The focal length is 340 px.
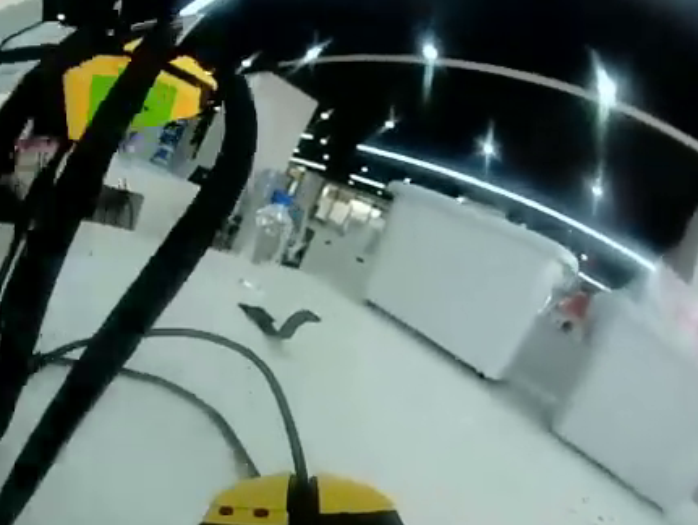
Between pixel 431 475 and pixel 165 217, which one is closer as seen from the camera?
pixel 431 475

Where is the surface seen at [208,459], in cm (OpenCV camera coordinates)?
(-7.0, 9.8, 14.2)

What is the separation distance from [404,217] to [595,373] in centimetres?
47.9

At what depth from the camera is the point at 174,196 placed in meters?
1.792

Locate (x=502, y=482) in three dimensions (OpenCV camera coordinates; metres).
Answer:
(0.147, 0.192, 0.243)

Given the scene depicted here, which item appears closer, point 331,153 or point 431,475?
point 431,475

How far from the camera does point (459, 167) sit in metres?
4.742

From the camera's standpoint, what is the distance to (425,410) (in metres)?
0.331

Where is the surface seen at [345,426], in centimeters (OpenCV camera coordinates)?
(-0.1, 12.2, 23.6)

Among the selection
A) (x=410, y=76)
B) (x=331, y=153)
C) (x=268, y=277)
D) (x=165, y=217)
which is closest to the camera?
(x=268, y=277)

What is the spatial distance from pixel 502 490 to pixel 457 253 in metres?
0.463

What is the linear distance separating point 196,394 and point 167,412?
31 millimetres

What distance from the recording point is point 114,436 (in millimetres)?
120

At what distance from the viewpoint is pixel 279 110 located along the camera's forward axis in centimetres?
469.3

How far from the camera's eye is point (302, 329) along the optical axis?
1.336 feet

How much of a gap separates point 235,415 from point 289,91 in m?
5.287

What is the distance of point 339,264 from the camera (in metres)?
2.984

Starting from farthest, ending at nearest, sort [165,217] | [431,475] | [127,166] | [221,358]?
[165,217] → [127,166] → [221,358] → [431,475]

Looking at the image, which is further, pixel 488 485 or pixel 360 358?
pixel 360 358

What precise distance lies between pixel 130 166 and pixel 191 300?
1716 mm

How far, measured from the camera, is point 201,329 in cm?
27.9

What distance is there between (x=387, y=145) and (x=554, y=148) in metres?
2.593

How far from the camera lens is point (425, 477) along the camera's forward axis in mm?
211
